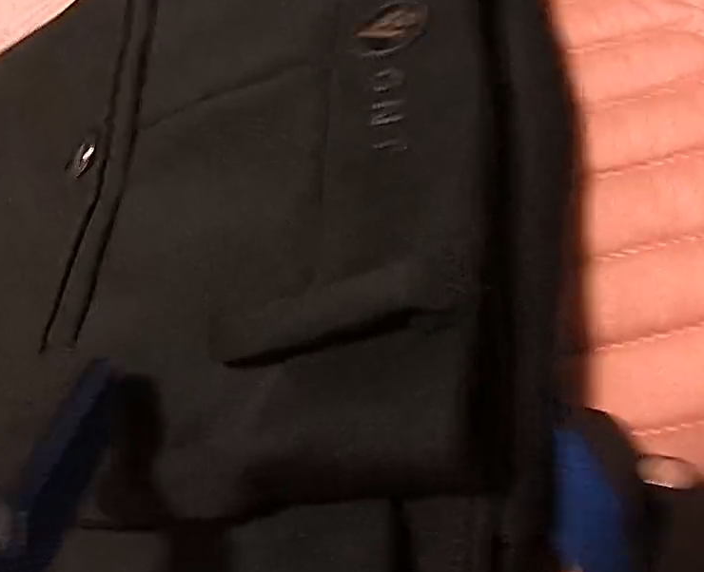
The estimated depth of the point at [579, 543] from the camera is 7.8 centimeters.
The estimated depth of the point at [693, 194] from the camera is 11.1 centimeters.
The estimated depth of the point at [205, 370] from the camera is 11.3 centimeters.
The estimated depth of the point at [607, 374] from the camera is 10.8 centimeters.
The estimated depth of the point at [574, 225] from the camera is 12.1 centimeters.
